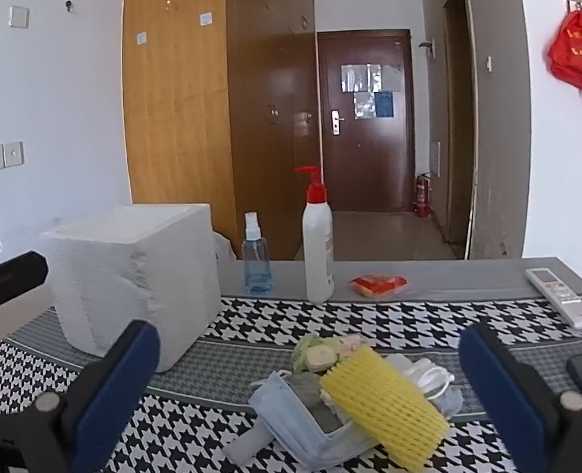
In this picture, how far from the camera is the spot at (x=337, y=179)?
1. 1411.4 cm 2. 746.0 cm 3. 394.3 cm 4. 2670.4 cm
3.
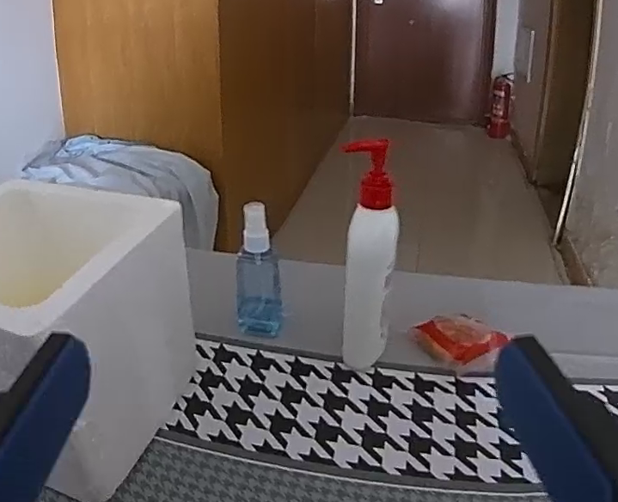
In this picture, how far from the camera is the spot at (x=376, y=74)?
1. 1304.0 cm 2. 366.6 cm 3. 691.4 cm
2.
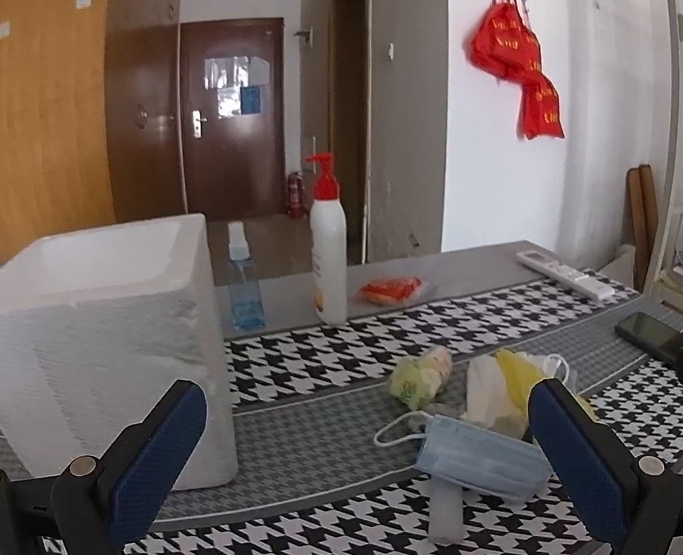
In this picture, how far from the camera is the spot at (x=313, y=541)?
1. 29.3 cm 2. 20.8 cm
2.
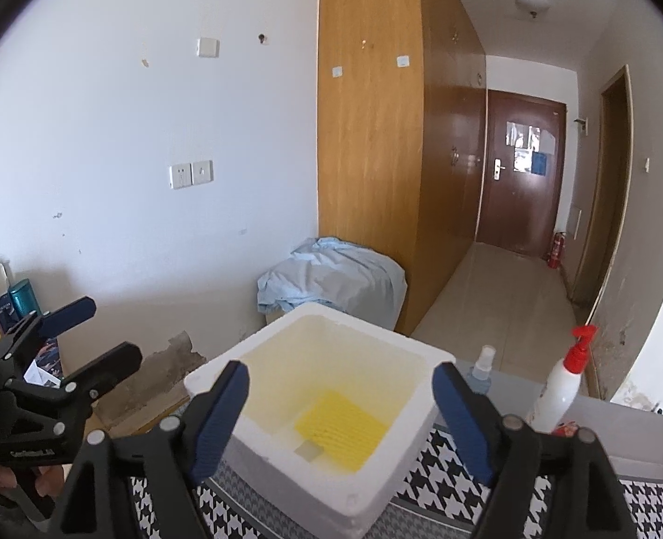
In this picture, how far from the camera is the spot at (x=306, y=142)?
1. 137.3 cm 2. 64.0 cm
1.
